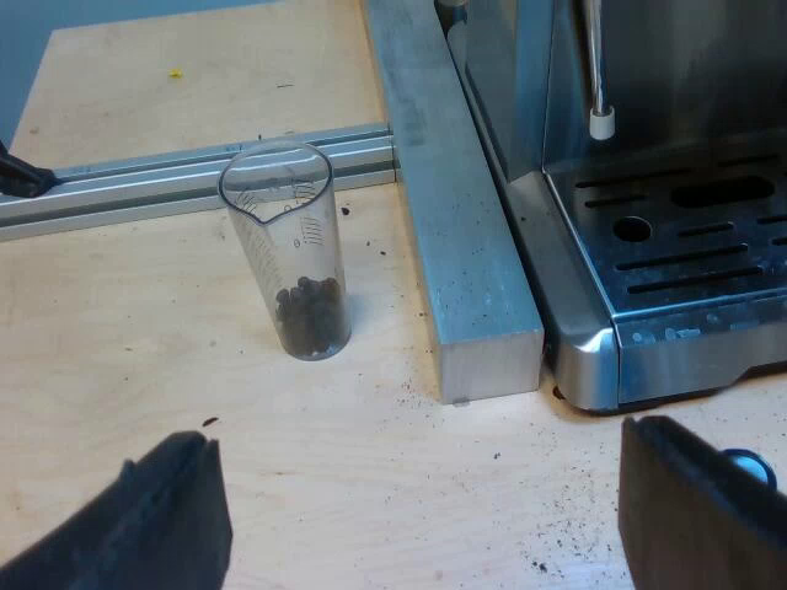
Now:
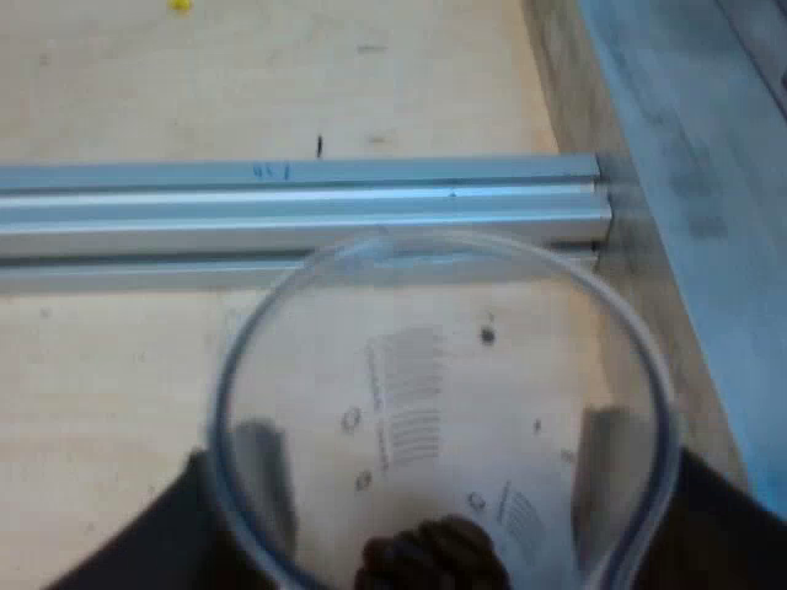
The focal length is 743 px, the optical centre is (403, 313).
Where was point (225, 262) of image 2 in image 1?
[216, 194]
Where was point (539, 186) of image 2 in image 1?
[359, 139]
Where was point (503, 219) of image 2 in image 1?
[342, 155]
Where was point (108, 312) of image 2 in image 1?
[165, 224]
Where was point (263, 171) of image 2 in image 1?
[230, 148]
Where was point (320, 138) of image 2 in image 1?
[259, 135]
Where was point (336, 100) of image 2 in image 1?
[266, 115]
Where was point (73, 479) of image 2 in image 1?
[162, 286]
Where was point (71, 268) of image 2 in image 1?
[145, 206]
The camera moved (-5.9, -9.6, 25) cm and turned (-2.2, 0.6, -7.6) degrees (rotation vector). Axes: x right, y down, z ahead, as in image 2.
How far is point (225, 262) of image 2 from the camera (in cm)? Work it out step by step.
Match in image 1: (216, 194)
Lens distortion: small
With the camera's turn undone = (216, 194) rotated by (2.2, -0.6, 7.6) degrees = (226, 140)
Shift in y = 140 - 262 = -122 px
Pixels from centre = 140 - 313 = -173 px
Depth = (focal length * move down - pixels from centre * move ahead) / shift = (743 * (-9.6) - (-173) * 25) / (-122) = (-7132.8 - (-4325)) / (-122) = -2807.8 / (-122) = 23.0 cm
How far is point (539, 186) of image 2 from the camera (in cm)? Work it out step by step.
Match in image 1: (359, 139)
Lens distortion: small
With the camera's turn undone = (359, 139) rotated by (2.2, -0.6, 7.6) degrees = (376, 104)
Shift in x = 376 - 539 = -163 px
Pixels from centre = 376 - 403 = -27 px
Depth = (focal length * move right - pixels from centre * move ahead) / shift = (743 * (-5.9) - (-27) * 25) / (-163) = (-4383.7 - (-675)) / (-163) = -3708.7 / (-163) = 22.8 cm
